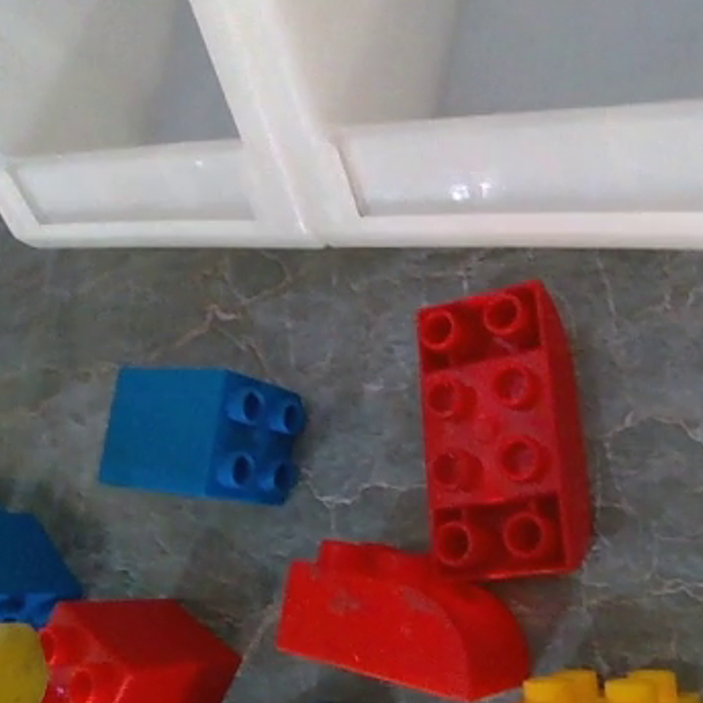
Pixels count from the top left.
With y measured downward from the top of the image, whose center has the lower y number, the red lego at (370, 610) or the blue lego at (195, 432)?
the blue lego
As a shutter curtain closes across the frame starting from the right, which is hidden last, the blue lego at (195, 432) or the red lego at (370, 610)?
the blue lego
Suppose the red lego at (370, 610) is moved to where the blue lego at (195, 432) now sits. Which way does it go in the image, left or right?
left
